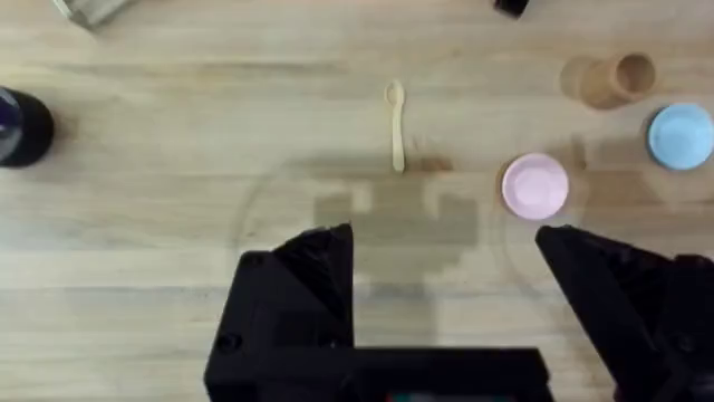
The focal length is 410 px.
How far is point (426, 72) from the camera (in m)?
0.494
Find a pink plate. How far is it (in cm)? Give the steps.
Location: (533, 185)
Opposite edges: (502, 186), (568, 186)
Apparent size = 568 − 502 = 66 px
True size ≈ 8.0 cm
Distance from the camera = focal length × true size ÷ apparent size = 410 × 8.0 ÷ 66 = 49.7 cm
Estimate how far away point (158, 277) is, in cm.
49.2
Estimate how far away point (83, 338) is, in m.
0.491
